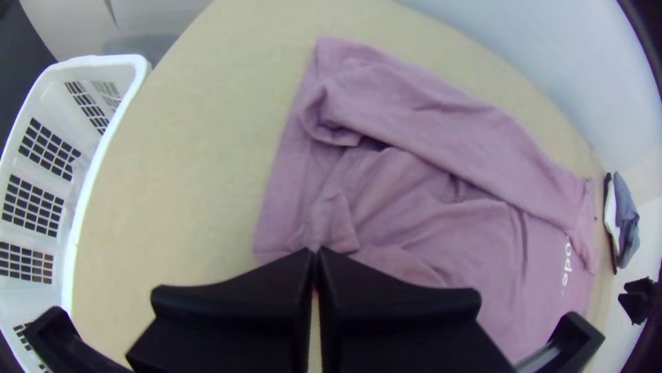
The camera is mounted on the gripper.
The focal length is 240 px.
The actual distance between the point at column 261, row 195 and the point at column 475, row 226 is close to 180mm.
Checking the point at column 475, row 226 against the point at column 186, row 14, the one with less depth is the point at column 475, row 226.
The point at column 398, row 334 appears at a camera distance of 39mm.
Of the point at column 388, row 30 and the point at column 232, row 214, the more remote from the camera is the point at column 388, row 30.
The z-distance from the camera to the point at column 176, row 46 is 203mm.
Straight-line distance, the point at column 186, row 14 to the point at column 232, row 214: 466mm.
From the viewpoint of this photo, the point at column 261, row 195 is 168mm away.
